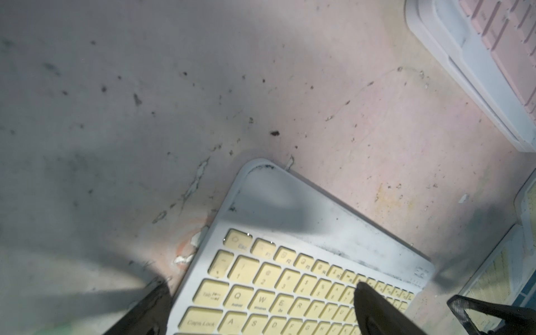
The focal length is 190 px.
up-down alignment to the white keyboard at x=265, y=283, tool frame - 0.020 m down
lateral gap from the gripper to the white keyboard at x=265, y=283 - 0.002 m to the right
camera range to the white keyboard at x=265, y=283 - 0.118 m
